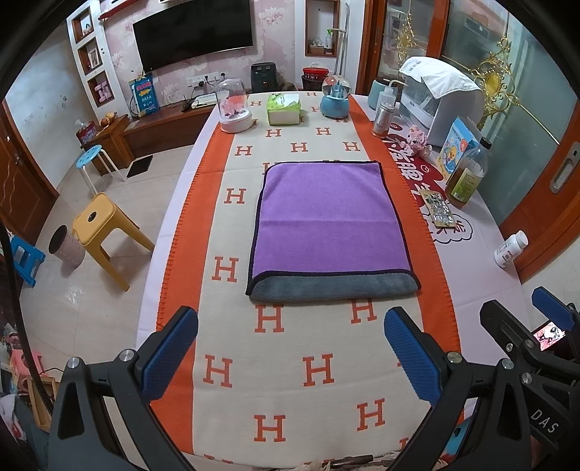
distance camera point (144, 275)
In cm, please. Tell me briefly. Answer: Looking through the camera, point (144, 275) is about 119.0cm away.
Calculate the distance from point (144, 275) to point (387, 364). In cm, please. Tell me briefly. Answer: Between point (144, 275) and point (387, 364), the distance is 139.7cm.
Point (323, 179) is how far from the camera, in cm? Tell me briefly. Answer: The camera is separated from point (323, 179) by 48.6cm.
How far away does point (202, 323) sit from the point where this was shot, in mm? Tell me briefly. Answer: In this image, the depth of point (202, 323) is roughly 327mm.
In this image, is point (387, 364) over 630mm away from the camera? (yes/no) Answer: no
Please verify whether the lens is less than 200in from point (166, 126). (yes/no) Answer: yes
